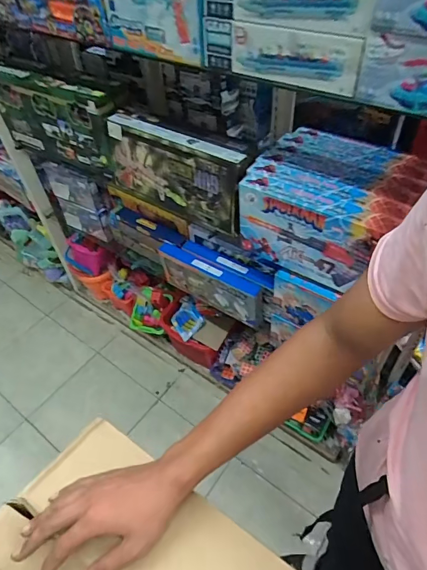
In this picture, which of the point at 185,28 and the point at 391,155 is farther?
the point at 391,155

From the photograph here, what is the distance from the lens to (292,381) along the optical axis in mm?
459

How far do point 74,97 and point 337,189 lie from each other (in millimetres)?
749

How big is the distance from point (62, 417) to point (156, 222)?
0.887 meters

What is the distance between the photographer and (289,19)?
577 mm

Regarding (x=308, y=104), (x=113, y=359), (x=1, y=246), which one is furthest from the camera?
(x=1, y=246)

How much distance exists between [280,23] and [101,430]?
25.99 inches

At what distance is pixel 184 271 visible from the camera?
4.039 feet

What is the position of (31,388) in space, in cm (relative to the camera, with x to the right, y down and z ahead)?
(-77.4, 44.0, 163.6)

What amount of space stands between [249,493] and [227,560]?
1.052 meters

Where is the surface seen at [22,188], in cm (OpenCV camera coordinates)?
(-77.3, -38.9, 155.3)

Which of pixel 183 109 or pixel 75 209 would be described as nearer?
pixel 183 109

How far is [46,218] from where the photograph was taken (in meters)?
1.650

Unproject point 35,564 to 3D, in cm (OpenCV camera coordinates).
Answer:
(-20.4, 32.0, 44.0)

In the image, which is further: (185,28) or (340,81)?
(185,28)

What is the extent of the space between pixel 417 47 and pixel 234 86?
27.95 inches

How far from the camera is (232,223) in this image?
0.936 metres

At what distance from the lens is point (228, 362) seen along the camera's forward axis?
1.495 m

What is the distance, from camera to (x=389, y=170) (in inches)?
32.24

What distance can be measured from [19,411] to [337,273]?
139.2 cm

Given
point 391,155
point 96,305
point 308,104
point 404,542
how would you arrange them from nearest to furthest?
1. point 404,542
2. point 391,155
3. point 308,104
4. point 96,305

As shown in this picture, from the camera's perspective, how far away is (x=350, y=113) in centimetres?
106.2

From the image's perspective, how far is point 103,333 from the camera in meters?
1.925
